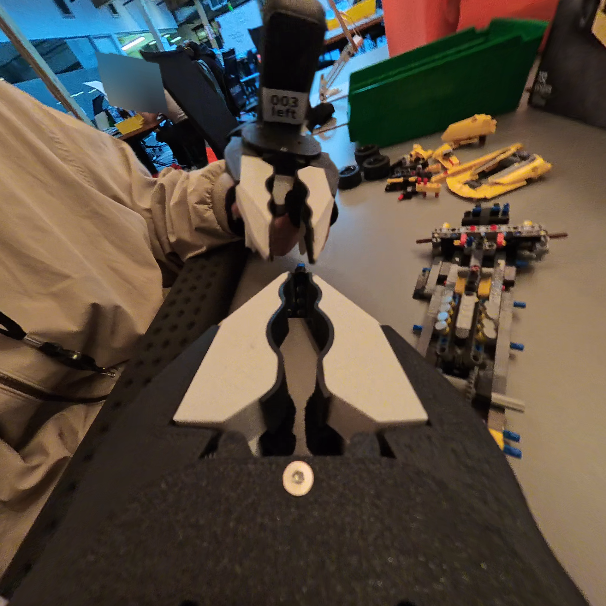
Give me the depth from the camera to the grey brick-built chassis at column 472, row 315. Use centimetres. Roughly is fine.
17 centimetres
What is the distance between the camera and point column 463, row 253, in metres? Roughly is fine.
0.25 metres
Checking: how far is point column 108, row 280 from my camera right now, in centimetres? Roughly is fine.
32 centimetres
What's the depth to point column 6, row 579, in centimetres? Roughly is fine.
17 centimetres
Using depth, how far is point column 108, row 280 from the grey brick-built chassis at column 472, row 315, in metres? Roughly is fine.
0.39 metres
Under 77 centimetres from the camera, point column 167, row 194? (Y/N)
Y
